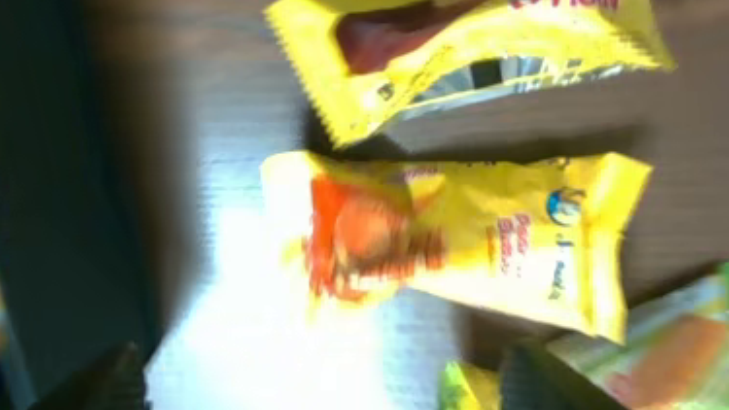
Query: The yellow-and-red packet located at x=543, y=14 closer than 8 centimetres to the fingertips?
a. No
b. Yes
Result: a. No
